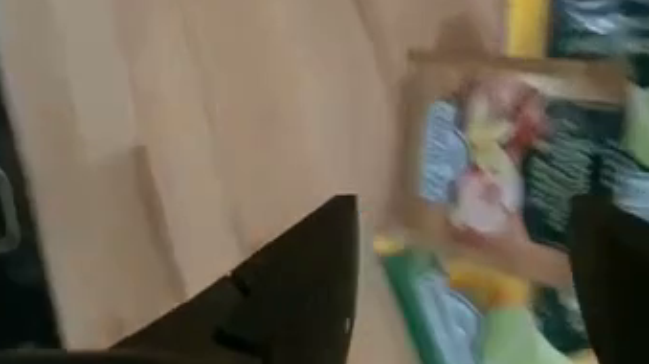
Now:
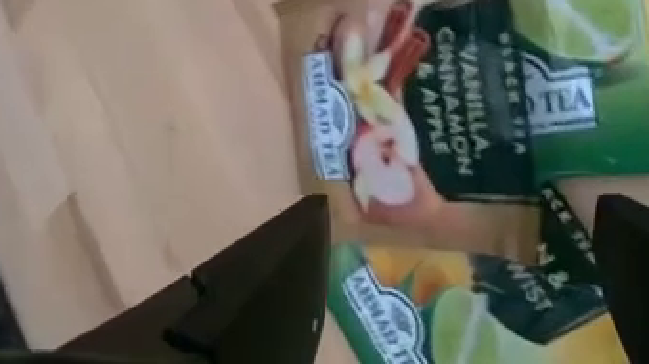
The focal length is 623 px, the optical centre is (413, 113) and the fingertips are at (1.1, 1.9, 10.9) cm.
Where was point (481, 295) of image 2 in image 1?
[531, 313]
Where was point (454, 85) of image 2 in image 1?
[561, 162]
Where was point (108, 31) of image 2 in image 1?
[228, 19]
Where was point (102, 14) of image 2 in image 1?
[226, 3]
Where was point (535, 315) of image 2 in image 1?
[568, 333]
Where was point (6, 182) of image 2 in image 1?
[64, 116]
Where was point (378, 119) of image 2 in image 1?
[489, 168]
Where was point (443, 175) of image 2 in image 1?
[533, 222]
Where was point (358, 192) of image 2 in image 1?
[453, 217]
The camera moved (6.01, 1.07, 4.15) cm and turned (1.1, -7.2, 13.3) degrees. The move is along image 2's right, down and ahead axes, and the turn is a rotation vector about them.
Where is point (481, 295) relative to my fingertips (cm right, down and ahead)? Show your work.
In image 1: (531, 313)
Lens distortion: small
Corrected for the turn = (531, 313) rotated by (-1.1, 7.2, -13.3) degrees = (662, 291)
Shift in x = 662 - 481 = 181 px
Pixels from centre = 662 - 413 = 249 px
Depth = (focal length × move right - pixels from centre × move ahead) / shift = (623 × 6.01 - 249 × 4.15) / 181 = (3744.23 - 1033.35) / 181 = 2710.88 / 181 = 15.0 cm
Right of the camera = (x - centre x) × depth / focal length = (481 - 413) × 15.0 / 623 = 1.6 cm
Down from the camera = (y - centre y) × depth / focal length = (295 - 113) × 15.0 / 623 = 4.4 cm
Offset = (right, down, depth) - fingertips = (1.6, 4.4, 15.0) - (1.1, 1.9, 10.9) = (0.5, 2.5, 4.1) cm
Between the fingers? no
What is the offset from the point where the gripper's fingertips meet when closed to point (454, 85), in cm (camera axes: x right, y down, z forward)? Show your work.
In image 1: (561, 162)
Lens distortion: small
Corrected for the turn = (561, 162) rotated by (-1.1, 7.2, -13.3) degrees = (655, 130)
Shift in x = 655 - 454 = 201 px
Pixels from centre = 655 - 413 = 242 px
Depth = (focal length × move right - pixels from centre × move ahead) / shift = (623 × 6.01 - 242 × 4.15) / 201 = (3744.23 - 1004.3) / 201 = 2739.93 / 201 = 13.6 cm
Right of the camera = (x - centre x) × depth / focal length = (454 - 413) × 13.6 / 623 = 0.9 cm
Down from the camera = (y - centre y) × depth / focal length = (85 - 113) × 13.6 / 623 = -0.6 cm
Offset = (right, down, depth) - fingertips = (0.9, -0.6, 13.6) - (1.1, 1.9, 10.9) = (-0.2, -2.5, 2.7) cm
Between the fingers? no
